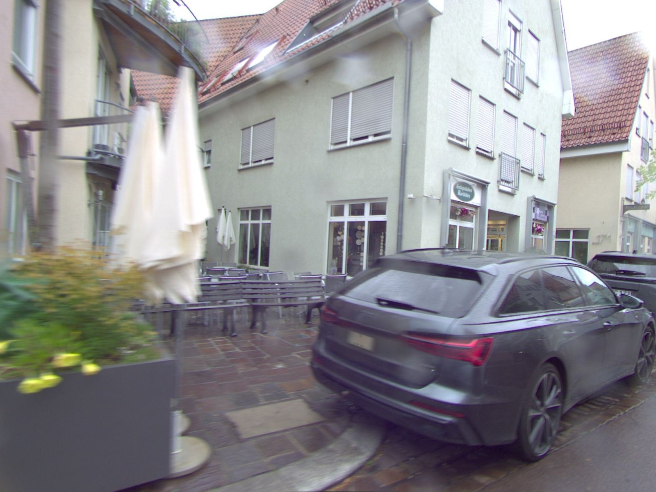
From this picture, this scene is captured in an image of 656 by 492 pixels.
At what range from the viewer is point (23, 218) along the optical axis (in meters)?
5.27

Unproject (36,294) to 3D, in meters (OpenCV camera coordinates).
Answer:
(-1.63, 0.26, 2.28)

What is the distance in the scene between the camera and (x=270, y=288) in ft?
27.0

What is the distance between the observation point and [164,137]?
2397 mm

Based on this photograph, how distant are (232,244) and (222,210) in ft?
5.44

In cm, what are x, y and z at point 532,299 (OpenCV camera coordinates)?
(163, 41, 318)

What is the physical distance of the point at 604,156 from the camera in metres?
16.9

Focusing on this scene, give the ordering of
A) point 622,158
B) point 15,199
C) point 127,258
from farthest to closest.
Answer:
point 622,158 > point 15,199 > point 127,258

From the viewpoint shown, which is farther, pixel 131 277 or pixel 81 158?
pixel 81 158

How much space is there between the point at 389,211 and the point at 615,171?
12.8m

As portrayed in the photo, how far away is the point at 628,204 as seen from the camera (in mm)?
17868

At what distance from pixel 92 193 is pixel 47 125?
237 inches

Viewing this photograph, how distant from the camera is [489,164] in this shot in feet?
36.4

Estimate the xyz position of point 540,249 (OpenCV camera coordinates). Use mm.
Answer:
(7409, 117, 13948)

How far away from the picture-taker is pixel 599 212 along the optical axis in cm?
1695

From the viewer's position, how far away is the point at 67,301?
2.25 meters

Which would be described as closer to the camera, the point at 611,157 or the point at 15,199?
the point at 15,199

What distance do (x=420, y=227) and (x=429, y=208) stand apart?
54 centimetres

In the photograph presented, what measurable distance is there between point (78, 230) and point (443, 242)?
737cm

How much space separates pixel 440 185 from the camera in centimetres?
940

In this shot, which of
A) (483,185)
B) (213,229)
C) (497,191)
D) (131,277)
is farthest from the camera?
(213,229)

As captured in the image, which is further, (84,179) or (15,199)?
(84,179)

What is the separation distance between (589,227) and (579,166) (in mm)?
2627
